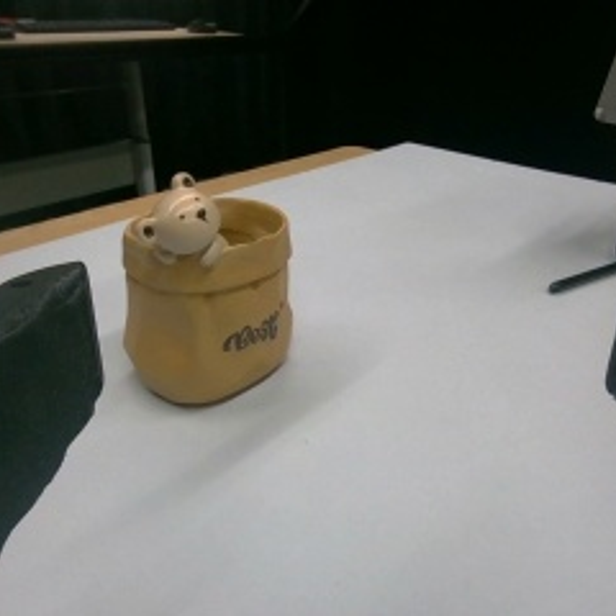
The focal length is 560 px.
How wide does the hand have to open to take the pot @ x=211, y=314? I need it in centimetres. 7.5 cm.
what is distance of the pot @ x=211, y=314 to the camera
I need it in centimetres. 24.5 cm.
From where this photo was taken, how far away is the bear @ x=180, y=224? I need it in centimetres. 21.7 cm.
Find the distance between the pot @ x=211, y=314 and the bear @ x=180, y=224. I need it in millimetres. 46 mm.
